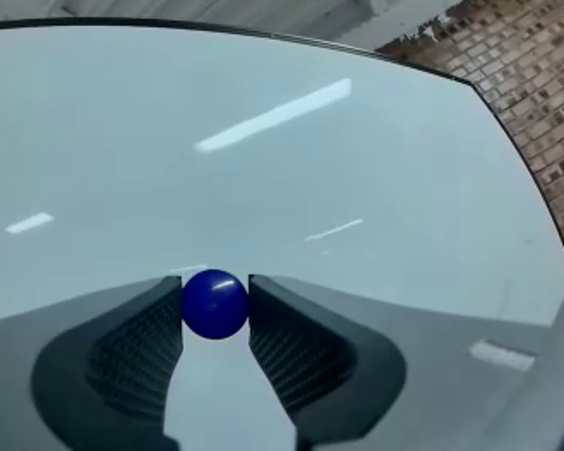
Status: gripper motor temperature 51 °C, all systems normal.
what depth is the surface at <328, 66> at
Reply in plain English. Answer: The surface at <328, 66> sits about 12.4 inches away.
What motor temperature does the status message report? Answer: 51 °C
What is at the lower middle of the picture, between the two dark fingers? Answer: It is a shiny, dark blue ball.
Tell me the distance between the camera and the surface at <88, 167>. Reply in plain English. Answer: Close to 6.1 inches.
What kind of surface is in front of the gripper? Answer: A shiny, pale tabletop
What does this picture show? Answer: A gripper's two black fingers are around a small blue ball, with a glossy pale surface reflecting lights behind it.
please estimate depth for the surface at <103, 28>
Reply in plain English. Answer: Maybe 7.6 inches.
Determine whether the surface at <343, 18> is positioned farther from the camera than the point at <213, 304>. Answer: Yes
